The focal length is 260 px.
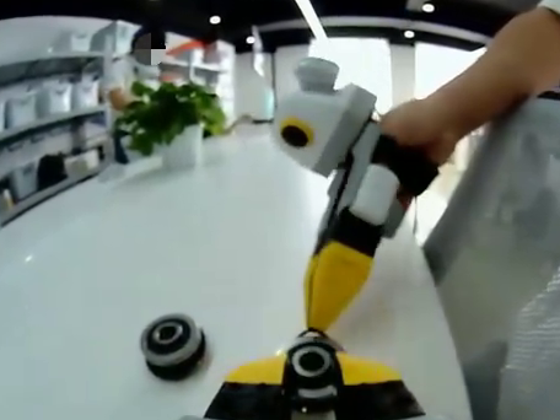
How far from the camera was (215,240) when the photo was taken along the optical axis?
0.298 m

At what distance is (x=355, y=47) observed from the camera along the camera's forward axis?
426.3 cm

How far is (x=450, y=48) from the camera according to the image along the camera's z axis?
3633mm

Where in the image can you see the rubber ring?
(295, 369)

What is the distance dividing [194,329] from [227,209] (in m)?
0.259

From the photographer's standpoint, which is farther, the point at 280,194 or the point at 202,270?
the point at 280,194

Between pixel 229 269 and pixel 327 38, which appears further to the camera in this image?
pixel 327 38

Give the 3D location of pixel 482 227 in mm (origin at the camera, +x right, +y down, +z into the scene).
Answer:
(186, 12, 190)

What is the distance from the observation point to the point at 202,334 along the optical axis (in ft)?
0.478

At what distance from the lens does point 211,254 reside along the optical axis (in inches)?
10.47

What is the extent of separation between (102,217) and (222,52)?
4537 mm

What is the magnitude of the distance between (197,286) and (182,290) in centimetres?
1.4

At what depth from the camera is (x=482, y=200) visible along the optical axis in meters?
0.198

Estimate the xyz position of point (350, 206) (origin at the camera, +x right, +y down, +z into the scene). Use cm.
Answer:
(3.9, -0.2, 14.1)

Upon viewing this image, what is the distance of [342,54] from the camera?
4.392m

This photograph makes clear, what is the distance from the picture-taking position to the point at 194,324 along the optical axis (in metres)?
0.147

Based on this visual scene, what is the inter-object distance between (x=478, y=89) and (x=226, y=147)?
107.4 centimetres

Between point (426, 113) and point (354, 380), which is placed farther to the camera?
point (426, 113)
